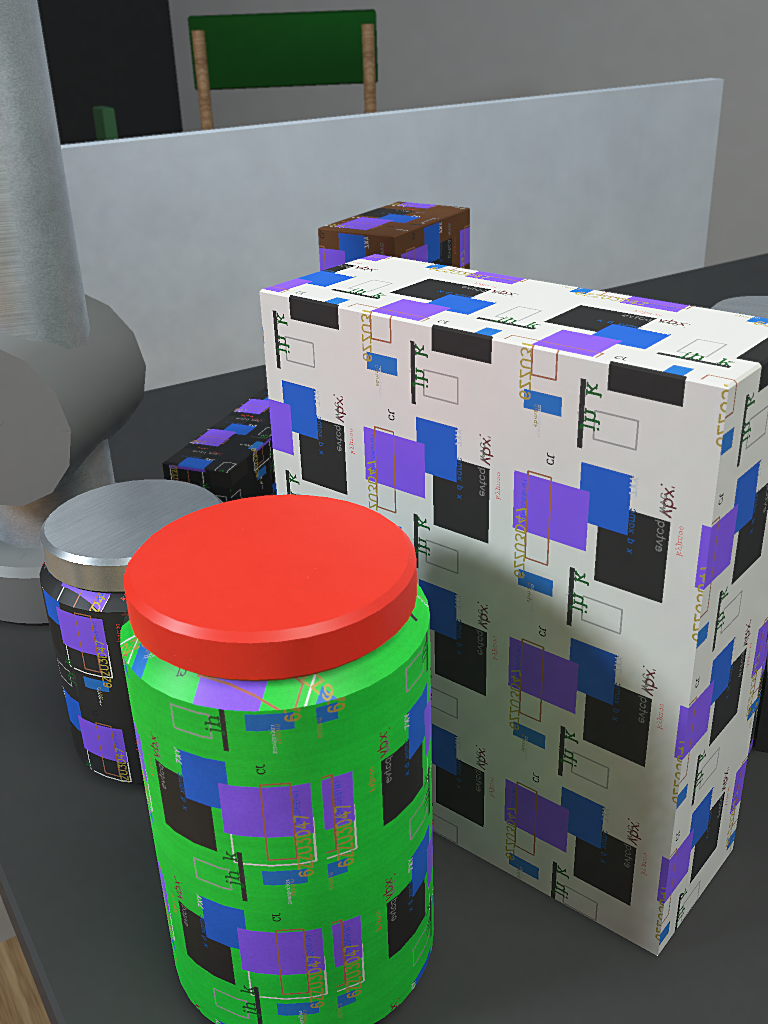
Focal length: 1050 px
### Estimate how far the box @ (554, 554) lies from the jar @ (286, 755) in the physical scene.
10.2 cm

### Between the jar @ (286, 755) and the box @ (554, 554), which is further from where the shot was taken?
the box

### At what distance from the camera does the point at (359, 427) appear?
35.0 cm

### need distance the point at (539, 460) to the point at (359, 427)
7.0 cm

